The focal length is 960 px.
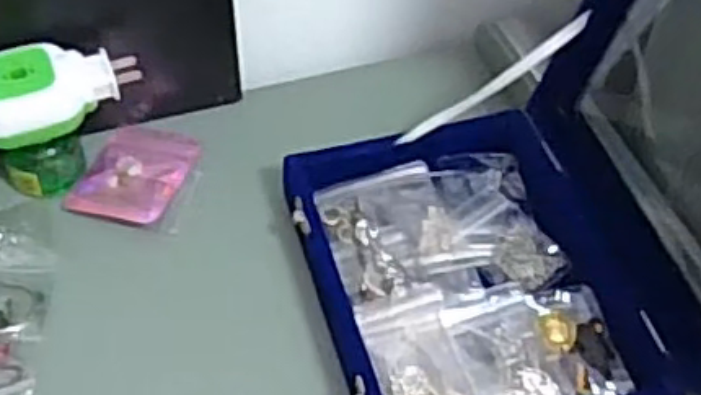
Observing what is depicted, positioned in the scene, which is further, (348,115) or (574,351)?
(348,115)

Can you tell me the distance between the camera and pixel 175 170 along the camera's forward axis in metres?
0.580

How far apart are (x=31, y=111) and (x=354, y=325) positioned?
208 mm

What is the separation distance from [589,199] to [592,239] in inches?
0.91

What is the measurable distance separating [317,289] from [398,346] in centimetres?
6.0

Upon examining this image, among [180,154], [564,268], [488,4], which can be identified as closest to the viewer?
[564,268]

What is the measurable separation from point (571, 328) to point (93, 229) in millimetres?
271

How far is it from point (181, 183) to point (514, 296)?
208 mm

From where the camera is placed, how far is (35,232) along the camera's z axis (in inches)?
21.53

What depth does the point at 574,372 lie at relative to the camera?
48.0 centimetres

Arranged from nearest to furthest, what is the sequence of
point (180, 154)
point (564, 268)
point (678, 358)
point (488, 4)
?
point (678, 358) → point (564, 268) → point (180, 154) → point (488, 4)

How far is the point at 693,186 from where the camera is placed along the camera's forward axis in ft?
2.082

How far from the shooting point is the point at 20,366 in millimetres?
496

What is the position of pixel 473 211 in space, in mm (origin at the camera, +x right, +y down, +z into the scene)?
(72, 8, 557)

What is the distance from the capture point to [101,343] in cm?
50.7

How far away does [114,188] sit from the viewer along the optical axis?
56.8cm

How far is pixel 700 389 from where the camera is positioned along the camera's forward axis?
18.31 inches

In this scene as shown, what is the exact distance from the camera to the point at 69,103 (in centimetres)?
52.2

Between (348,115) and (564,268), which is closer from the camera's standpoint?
(564,268)

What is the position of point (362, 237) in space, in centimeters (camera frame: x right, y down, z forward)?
(0.7, 2.2, 53.9)

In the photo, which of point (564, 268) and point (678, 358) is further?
point (564, 268)

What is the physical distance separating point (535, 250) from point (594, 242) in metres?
0.033

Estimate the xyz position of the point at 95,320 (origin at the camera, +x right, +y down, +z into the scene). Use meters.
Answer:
(-0.135, 0.065, 0.513)
